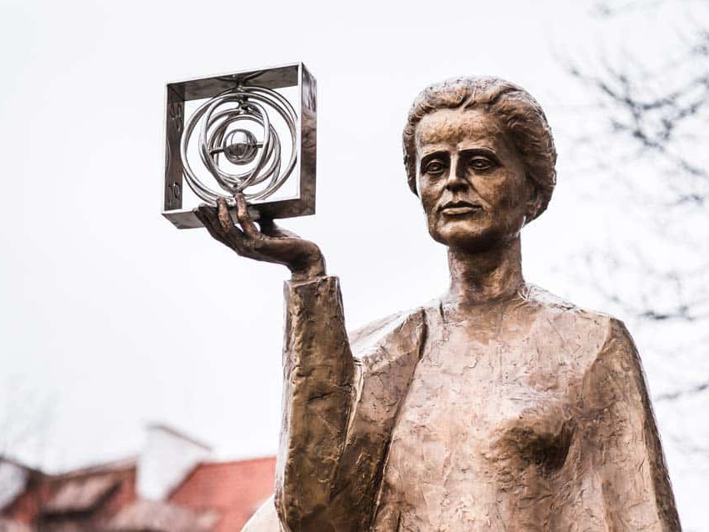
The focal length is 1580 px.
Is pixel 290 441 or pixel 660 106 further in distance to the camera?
pixel 660 106

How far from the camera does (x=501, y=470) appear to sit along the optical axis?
5164 millimetres

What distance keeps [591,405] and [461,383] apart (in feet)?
1.46

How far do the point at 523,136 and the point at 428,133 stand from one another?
13.3 inches

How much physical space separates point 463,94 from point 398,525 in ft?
4.97

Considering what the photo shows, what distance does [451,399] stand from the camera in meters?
5.41

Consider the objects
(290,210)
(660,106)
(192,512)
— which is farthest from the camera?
(192,512)

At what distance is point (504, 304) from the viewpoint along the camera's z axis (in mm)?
5680

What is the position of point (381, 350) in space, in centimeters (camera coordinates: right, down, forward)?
(10, 30, 557)

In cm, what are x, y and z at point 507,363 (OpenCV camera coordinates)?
(53, 33, 546)

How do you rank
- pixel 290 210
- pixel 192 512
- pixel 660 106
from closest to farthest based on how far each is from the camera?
pixel 290 210
pixel 660 106
pixel 192 512

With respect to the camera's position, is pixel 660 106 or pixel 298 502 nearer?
pixel 298 502

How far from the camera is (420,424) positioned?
540 centimetres

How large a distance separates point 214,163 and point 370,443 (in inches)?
42.5

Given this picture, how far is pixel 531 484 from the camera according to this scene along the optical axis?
5.15 metres

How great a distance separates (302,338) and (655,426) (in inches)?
48.5

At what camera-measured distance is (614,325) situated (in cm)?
551

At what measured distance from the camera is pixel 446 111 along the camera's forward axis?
18.3ft

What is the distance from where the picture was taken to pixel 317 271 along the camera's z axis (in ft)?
17.4

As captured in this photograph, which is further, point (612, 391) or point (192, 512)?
point (192, 512)

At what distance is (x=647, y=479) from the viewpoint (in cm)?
521

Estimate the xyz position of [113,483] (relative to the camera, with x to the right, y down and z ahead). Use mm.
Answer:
(-4583, 4131, 30078)

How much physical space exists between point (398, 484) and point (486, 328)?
2.21ft
